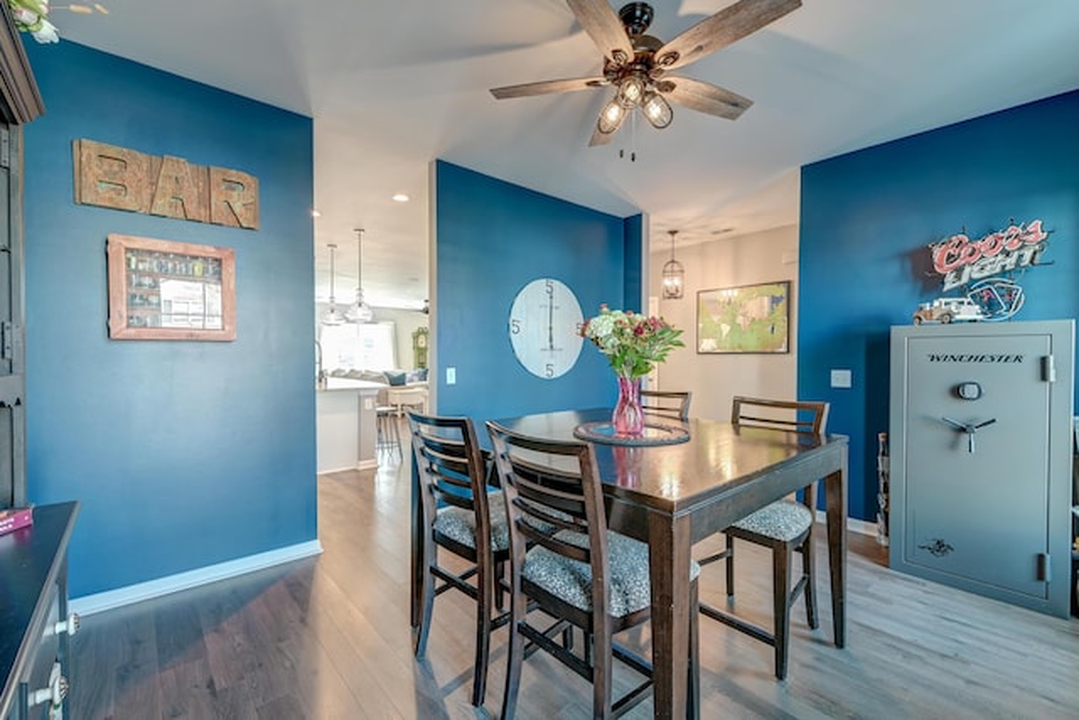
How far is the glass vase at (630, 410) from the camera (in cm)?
196.9
